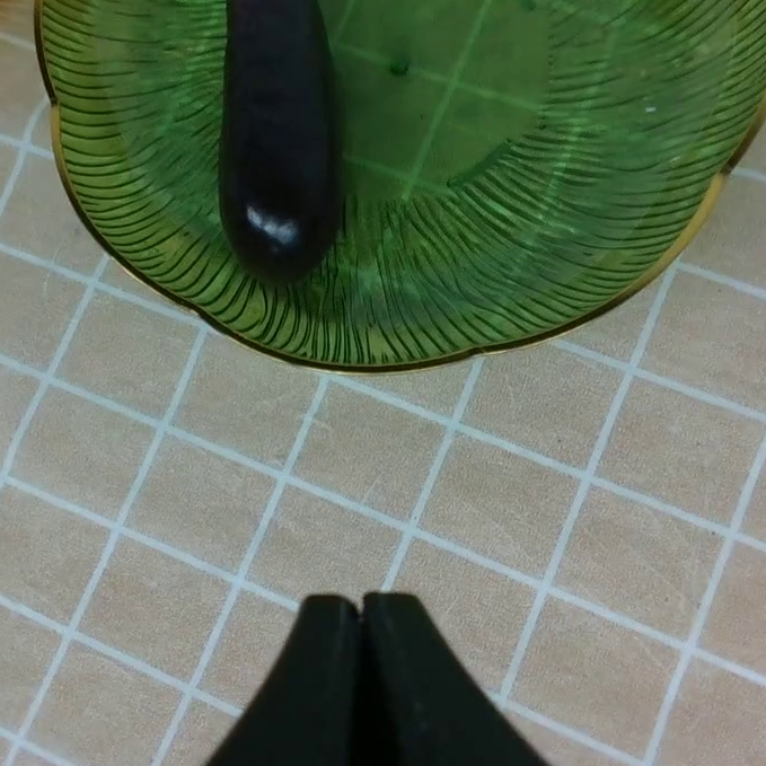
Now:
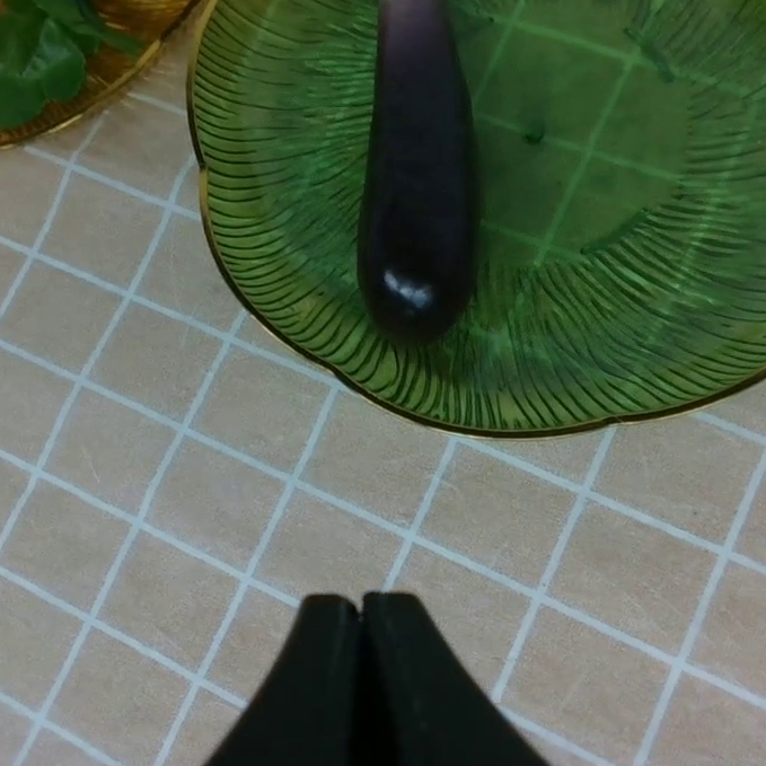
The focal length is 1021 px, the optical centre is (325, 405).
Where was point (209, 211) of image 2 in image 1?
[63, 149]
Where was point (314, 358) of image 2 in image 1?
[178, 299]
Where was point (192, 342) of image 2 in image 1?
[54, 288]
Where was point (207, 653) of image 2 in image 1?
[78, 605]
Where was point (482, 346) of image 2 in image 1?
[351, 283]
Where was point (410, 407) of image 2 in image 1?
[277, 346]
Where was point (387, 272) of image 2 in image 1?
[249, 209]
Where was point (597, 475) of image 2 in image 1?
[465, 407]
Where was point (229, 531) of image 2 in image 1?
[98, 481]
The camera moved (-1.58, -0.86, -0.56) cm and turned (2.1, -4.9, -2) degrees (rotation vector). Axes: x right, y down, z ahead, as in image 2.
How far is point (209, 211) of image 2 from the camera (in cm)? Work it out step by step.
Same point in image 1: (63, 149)
Lens distortion: small
Corrected for the turn = (63, 149) rotated by (-2.1, 4.9, 2) degrees = (164, 185)
Disparity in x = 164 - 209 = -45 px
Pixels from centre = 164 - 325 = -161 px
Depth = (focal length * move right - pixels from centre * move ahead) / disparity = (1021 * (-1.58) - (-161) * (-0.56)) / (-45) = (-1613.18 - 90.16) / (-45) = -1703.34 / (-45) = 37.9 cm
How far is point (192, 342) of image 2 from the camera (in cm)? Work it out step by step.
Same point in image 1: (54, 288)
Lens distortion: small
Corrected for the turn = (54, 288) rotated by (-2.1, 4.9, 2) degrees = (150, 320)
Disparity in x = 150 - 192 = -42 px
Pixels from centre = 150 - 325 = -175 px
Depth = (focal length * move right - pixels from centre * move ahead) / disparity = (1021 * (-1.58) - (-175) * (-0.56)) / (-42) = (-1613.18 - 98) / (-42) = -1711.18 / (-42) = 40.7 cm
